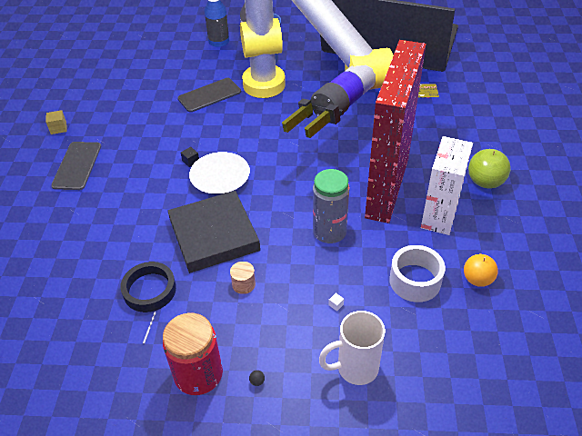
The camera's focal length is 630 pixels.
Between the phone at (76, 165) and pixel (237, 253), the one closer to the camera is pixel (237, 253).
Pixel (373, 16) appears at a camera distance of 5.0 ft.
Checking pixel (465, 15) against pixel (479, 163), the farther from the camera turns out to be pixel (465, 15).
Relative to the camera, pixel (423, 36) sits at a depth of 5.0 ft.
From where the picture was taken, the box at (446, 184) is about 3.8 ft away.
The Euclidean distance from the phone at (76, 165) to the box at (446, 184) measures 2.6 ft.
